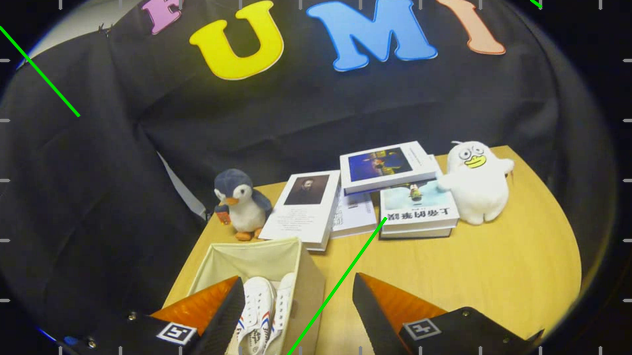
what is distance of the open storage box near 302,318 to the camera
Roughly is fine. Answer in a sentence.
The open storage box near 302,318 sits about 10in away.
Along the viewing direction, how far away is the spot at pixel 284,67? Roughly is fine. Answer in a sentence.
I'd estimate 25in.
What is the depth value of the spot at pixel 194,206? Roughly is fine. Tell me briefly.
Looks like 43in.
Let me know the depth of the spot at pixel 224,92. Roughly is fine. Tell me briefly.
28in.
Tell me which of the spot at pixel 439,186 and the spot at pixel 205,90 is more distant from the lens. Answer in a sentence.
The more distant is the spot at pixel 205,90.
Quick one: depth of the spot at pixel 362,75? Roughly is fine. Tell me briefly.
Estimated at 25in.
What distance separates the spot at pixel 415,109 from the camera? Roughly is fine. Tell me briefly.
Approximately 27in.
